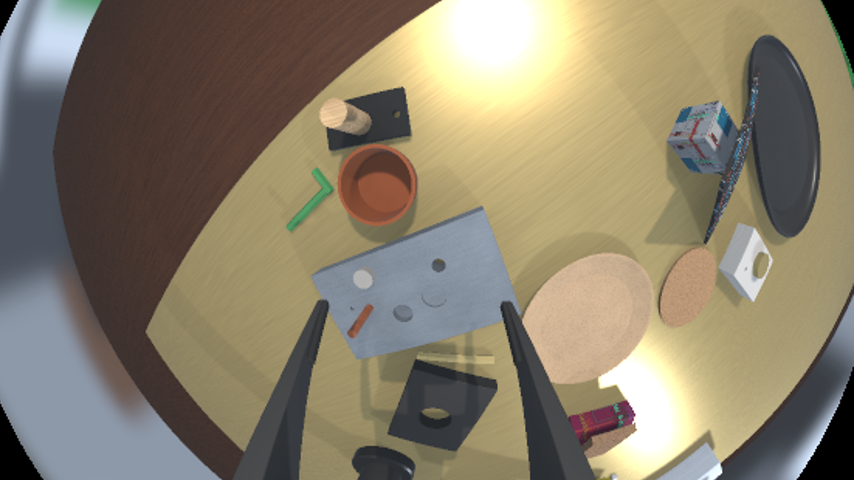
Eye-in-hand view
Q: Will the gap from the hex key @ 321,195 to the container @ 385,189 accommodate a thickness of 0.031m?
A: No
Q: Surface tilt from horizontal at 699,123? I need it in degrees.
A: 90°
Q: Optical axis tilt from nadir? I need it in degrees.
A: 16°
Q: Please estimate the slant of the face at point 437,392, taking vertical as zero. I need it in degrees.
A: 90°
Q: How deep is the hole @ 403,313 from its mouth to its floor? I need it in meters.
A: 0.008m
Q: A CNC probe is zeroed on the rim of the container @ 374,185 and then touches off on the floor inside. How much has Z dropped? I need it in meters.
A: 0.028m
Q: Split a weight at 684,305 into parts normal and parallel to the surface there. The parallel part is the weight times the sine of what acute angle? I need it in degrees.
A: 0°
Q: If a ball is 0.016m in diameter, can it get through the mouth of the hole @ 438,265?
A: No
